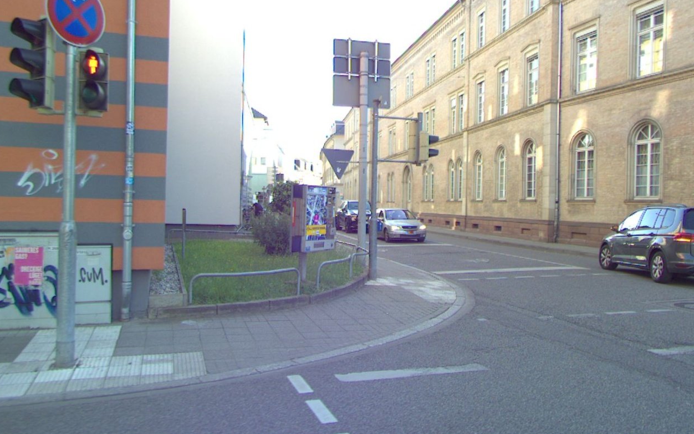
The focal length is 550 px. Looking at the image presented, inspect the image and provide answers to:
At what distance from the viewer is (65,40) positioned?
4.96 m

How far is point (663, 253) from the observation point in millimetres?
11486

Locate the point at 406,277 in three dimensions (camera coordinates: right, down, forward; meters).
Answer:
(1.19, 1.18, 11.21)

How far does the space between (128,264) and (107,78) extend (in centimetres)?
221

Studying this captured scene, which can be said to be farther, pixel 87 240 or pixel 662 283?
pixel 662 283

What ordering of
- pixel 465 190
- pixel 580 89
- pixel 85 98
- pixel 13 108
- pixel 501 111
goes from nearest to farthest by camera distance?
1. pixel 85 98
2. pixel 13 108
3. pixel 580 89
4. pixel 501 111
5. pixel 465 190

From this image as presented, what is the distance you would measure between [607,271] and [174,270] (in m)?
9.48

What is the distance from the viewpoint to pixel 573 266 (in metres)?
13.7

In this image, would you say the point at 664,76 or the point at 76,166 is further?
the point at 664,76

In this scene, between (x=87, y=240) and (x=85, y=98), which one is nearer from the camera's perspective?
(x=85, y=98)

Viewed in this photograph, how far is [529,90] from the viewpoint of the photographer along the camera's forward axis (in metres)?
26.6

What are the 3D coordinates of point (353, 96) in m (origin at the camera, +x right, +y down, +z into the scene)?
(0.14, -2.87, 13.43)

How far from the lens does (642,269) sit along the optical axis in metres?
13.5

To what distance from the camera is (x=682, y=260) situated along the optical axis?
10912mm

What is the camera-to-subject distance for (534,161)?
2528 centimetres

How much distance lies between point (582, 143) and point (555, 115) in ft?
6.11

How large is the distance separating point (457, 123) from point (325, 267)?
27.6 meters

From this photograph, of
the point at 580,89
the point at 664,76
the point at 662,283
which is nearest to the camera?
the point at 662,283

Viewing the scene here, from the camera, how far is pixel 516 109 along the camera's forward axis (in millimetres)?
26718

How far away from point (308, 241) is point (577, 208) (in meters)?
17.5

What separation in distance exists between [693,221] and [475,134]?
69.5 ft

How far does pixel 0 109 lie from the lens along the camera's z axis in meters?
6.11

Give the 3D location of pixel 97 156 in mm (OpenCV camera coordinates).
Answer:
(-3032, -711, 6462)
